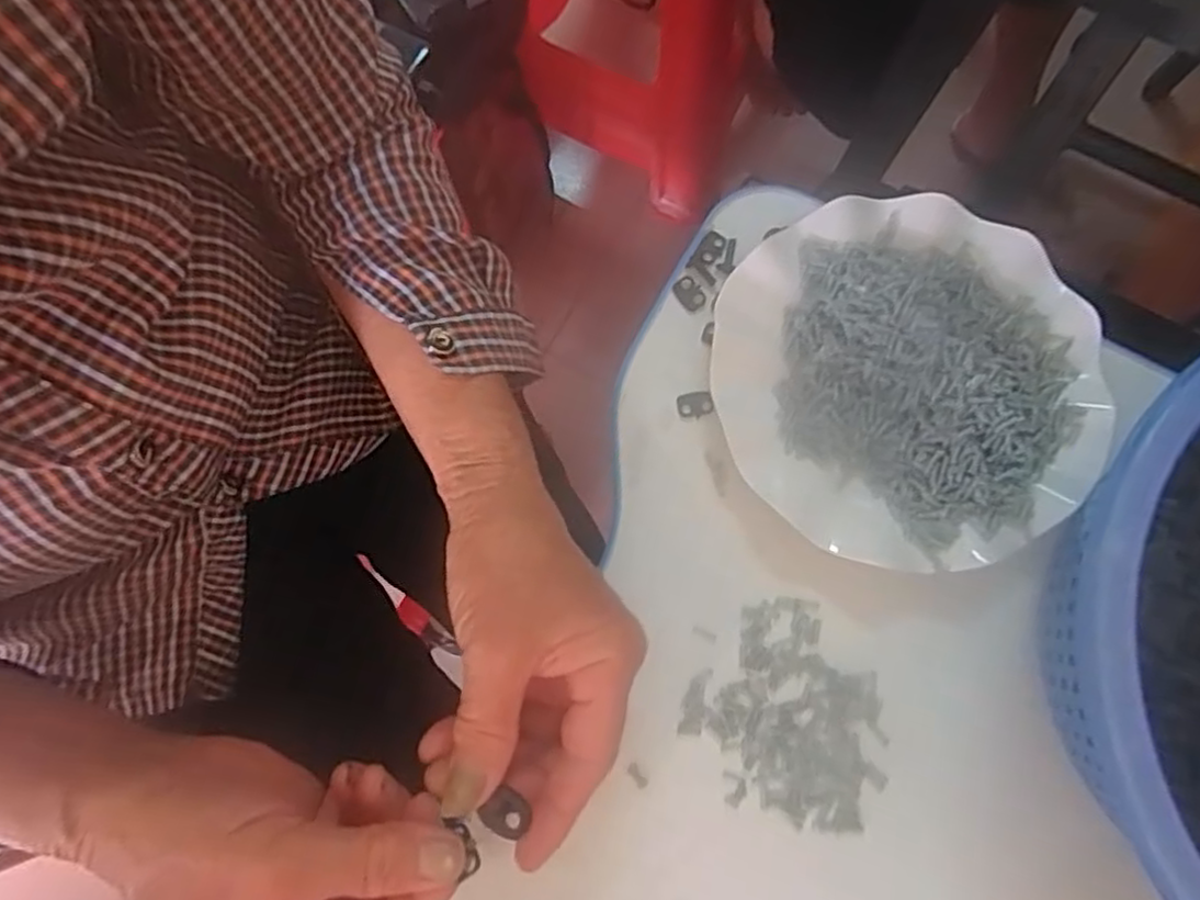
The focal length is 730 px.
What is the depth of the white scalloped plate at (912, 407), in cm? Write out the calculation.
Edges: (709, 392), (1109, 392)
Physical size ~ 19.8 cm
Size in pixels = 1109 - 709 = 400 px
Depth = focal length * physical size / size in pixels = 730 * 19.8 / 400 = 36.1 cm
